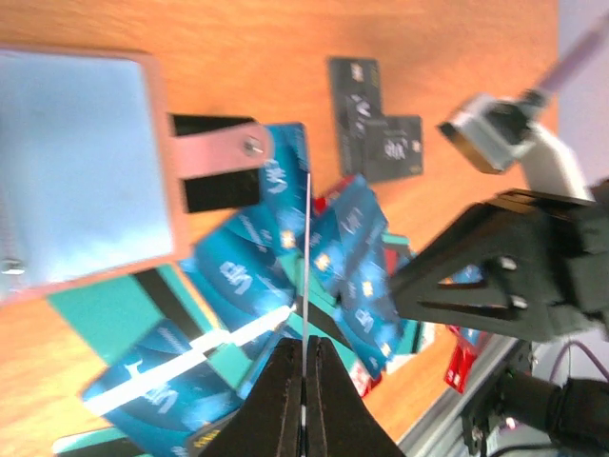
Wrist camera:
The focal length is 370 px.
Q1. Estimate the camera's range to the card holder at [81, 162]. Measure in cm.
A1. 16 centimeters

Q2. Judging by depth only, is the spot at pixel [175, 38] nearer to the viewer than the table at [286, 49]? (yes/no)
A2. yes

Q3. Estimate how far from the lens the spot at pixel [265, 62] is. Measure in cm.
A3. 23 centimeters

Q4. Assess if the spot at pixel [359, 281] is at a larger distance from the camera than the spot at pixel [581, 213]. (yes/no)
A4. yes

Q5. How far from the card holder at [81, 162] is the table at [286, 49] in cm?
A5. 15 centimeters

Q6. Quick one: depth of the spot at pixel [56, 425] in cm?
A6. 17 centimeters

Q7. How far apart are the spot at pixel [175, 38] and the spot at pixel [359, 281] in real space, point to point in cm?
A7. 20 centimeters

